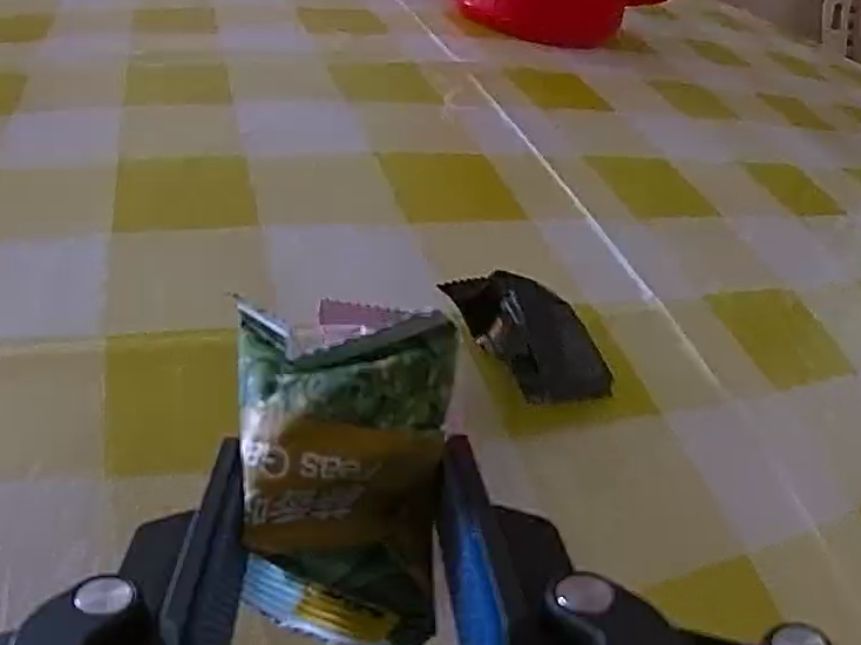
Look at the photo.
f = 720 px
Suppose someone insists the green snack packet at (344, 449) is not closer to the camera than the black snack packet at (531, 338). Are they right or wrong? Wrong.
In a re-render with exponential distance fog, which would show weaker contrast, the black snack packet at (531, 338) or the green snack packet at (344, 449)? The black snack packet.
